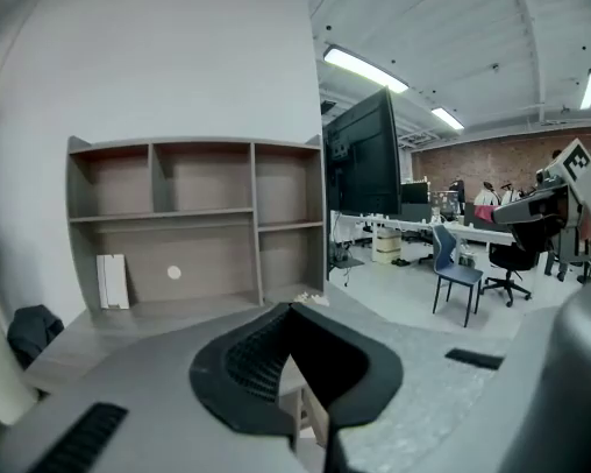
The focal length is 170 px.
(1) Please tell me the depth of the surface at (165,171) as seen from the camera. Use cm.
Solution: 49.1 cm
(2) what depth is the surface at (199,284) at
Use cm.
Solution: 61.9 cm
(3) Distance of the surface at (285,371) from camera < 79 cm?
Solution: yes
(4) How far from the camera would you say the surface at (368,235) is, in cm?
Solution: 433.0 cm
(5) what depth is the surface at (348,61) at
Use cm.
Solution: 117.6 cm
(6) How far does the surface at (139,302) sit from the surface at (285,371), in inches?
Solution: 23.8 in
